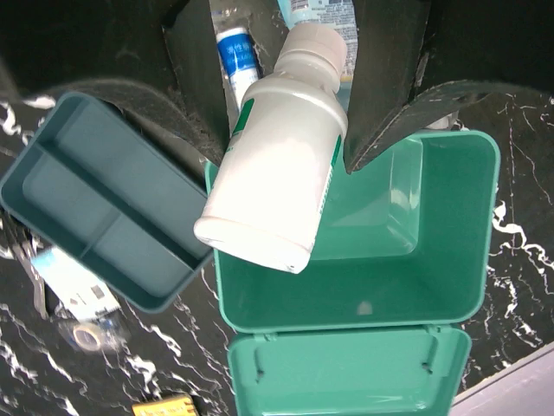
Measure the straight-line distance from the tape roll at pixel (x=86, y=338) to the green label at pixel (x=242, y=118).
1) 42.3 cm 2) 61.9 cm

1

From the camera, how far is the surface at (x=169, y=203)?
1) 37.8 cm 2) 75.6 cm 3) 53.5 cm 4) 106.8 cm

1

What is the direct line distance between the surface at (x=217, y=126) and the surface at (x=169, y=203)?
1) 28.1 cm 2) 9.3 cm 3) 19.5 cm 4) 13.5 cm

1

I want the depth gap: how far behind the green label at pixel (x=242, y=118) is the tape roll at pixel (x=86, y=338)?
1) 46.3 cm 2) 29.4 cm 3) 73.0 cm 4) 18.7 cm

2

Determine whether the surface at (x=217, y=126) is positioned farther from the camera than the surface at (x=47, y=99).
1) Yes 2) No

2

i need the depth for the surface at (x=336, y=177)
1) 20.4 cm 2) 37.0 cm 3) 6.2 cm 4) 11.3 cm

2

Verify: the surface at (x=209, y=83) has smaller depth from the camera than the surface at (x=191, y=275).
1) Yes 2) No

1

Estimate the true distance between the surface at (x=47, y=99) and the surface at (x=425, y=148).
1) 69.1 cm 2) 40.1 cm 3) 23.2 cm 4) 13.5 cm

2

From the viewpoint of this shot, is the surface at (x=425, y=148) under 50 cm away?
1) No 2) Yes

2

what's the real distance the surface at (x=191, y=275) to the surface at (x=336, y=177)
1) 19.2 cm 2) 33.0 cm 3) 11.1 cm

1

